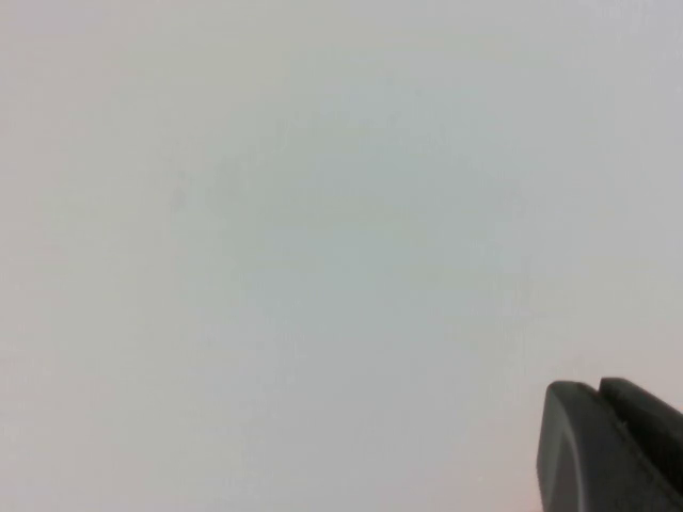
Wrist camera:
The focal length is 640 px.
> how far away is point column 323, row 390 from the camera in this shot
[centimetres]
52.8 cm
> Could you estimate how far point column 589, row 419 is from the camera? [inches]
3.7 in
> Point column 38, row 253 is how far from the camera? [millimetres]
501 mm
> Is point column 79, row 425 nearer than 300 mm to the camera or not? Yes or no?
No
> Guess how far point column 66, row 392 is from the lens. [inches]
20.5 in
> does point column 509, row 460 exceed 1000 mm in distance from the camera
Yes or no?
No
